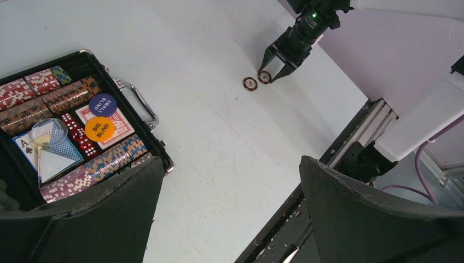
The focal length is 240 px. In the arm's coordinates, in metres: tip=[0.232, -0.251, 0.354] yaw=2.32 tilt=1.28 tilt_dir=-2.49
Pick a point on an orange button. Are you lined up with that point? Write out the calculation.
Orange button: at (100, 129)
Going straight down, the gripper lands at: (176, 204)
Gap right in the picture ≈ -0.150 m
Gap up in the picture ≈ 0.126 m
Picture right, in the arm's axes = (cos(yaw), sin(yaw)) = (cos(2.32), sin(2.32)) = (-0.681, 0.732)
Picture up, in the arm's axes = (-sin(yaw), cos(yaw)) = (-0.732, -0.681)
Move = gap right × picture right + gap up × picture up = -0.150 × (-0.681, 0.732) + 0.126 × (-0.732, -0.681) = (0.010, -0.196) m
Goal = tip + move = (0.232, -0.251) + (0.010, -0.196) = (0.242, -0.447) m
Length of the move = √(0.010² + (-0.196)²) = 0.196 m
Lined up (within 0.02 m)? 0.196 ≥ 0.02, so no
